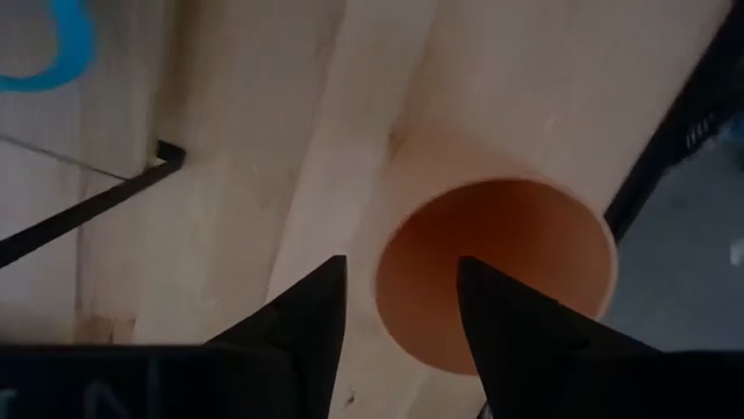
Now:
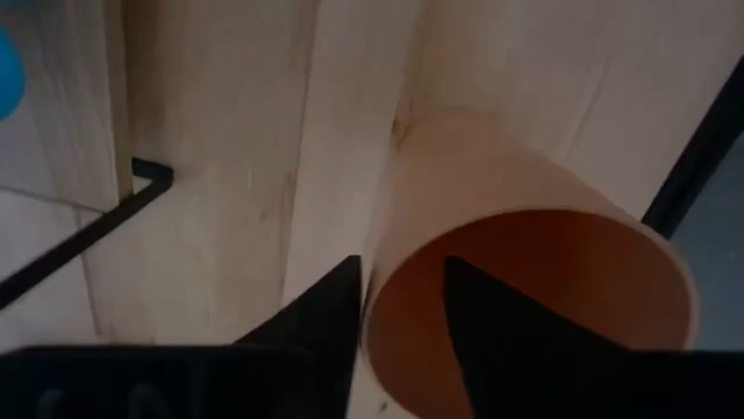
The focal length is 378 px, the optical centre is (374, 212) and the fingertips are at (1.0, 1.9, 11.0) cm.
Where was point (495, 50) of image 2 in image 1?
[481, 78]
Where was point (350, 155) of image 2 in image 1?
[350, 156]
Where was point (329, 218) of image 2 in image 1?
[323, 213]
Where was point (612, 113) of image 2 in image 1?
[570, 140]
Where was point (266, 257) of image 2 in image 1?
[260, 244]
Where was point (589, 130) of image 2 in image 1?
[551, 153]
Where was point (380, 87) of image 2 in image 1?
[384, 99]
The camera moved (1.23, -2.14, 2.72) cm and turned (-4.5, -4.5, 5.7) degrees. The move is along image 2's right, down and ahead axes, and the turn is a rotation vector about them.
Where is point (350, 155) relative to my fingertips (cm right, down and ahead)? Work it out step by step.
Same point in image 1: (350, 156)
Lens distortion: small
Without the rotation = (350, 156) rotated by (4.5, 4.5, -5.7) degrees = (373, 127)
Shift in y = 127 - 155 = -28 px
Pixels from centre = 127 - 212 = -85 px
Depth = (focal length · move down - pixels from centre · move ahead) / shift = (378 · (-2.14) - (-85) · 2.72) / (-28) = (-808.92 - (-231.2)) / (-28) = -577.72 / (-28) = 20.6 cm
Right of the camera = (x - centre x) · depth / focal length = (350 - 374) · 20.6 / 378 = -1.3 cm
Down from the camera = (y - centre y) · depth / focal length = (155 - 212) · 20.6 / 378 = -3.1 cm
From the fingertips = (right, down, depth) - fingertips = (-1.3, -3.1, 20.6) - (1.0, 1.9, 11.0) = (-2.3, -5.0, 9.6) cm
Between the fingers? no
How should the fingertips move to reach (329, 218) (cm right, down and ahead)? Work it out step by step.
Same point in image 1: (323, 213)
Lens distortion: small
Without the rotation = (323, 213) rotated by (4.5, 4.5, -5.7) degrees = (352, 187)
Shift in y = 187 - 218 = -31 px
Pixels from centre = 187 - 212 = -25 px
Depth = (focal length · move down - pixels from centre · move ahead) / shift = (378 · (-2.14) - (-25) · 2.72) / (-31) = (-808.92 - (-68)) / (-31) = -740.92 / (-31) = 23.9 cm
Right of the camera = (x - centre x) · depth / focal length = (329 - 374) · 23.9 / 378 = -2.8 cm
Down from the camera = (y - centre y) · depth / focal length = (218 - 212) · 23.9 / 378 = 0.4 cm
From the fingertips = (right, down, depth) - fingertips = (-2.8, 0.4, 23.9) - (1.0, 1.9, 11.0) = (-3.8, -1.5, 12.9) cm
Between the fingers? no
